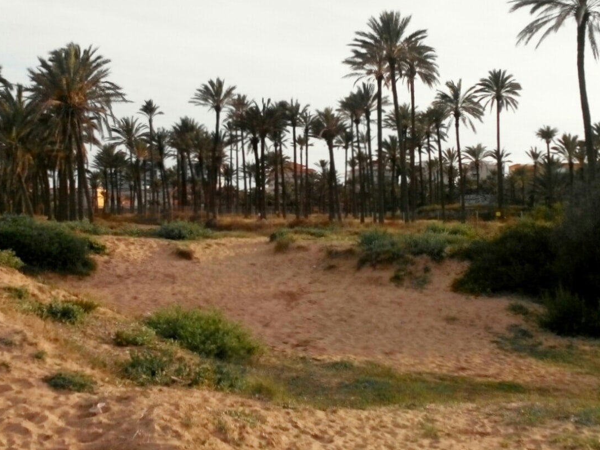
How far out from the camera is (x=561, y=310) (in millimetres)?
21997

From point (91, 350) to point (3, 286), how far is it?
13.0ft

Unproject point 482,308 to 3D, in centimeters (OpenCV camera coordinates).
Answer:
(495, 226, 2348)

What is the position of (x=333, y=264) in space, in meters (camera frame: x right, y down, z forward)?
(1.08, 1.30, 28.06)

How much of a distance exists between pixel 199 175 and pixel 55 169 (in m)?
21.6

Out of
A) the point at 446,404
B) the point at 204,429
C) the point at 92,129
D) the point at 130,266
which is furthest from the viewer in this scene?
the point at 92,129

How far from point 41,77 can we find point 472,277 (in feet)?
81.4

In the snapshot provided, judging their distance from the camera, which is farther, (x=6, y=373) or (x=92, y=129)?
(x=92, y=129)

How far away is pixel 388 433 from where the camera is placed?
10308mm

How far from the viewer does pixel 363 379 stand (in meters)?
15.1

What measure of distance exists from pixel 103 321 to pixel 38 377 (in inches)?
181

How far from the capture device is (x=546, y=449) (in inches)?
378

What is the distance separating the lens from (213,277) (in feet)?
87.5

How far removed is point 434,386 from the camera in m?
15.1

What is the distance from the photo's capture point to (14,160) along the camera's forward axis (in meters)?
45.9

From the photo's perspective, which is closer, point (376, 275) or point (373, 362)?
point (373, 362)

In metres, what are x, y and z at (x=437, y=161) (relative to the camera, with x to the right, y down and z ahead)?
(12.32, -5.76, 75.97)

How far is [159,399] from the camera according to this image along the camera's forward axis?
9808 mm

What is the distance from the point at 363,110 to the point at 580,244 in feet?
112

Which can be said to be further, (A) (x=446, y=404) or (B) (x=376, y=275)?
(B) (x=376, y=275)

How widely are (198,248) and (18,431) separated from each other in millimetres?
21239

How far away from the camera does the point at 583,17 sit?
3505 centimetres

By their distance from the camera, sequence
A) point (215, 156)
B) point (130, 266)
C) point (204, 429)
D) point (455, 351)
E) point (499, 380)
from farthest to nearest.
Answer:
1. point (215, 156)
2. point (130, 266)
3. point (455, 351)
4. point (499, 380)
5. point (204, 429)
